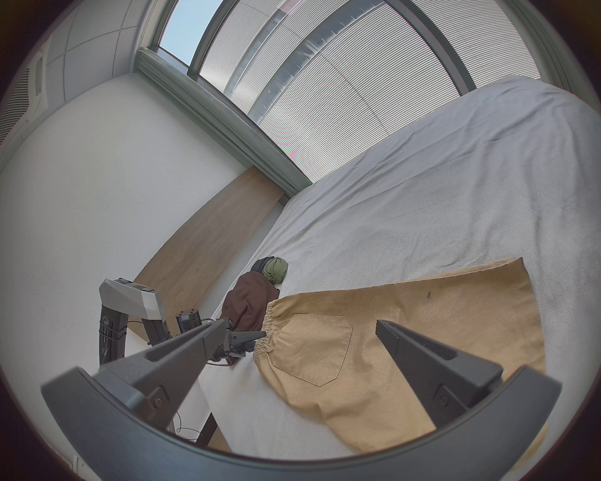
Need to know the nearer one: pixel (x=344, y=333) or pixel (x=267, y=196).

pixel (x=344, y=333)

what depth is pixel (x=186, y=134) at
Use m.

1.092

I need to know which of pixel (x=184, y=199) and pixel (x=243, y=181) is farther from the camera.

pixel (x=243, y=181)

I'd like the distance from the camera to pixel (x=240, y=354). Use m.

0.306

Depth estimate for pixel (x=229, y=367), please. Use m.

0.402

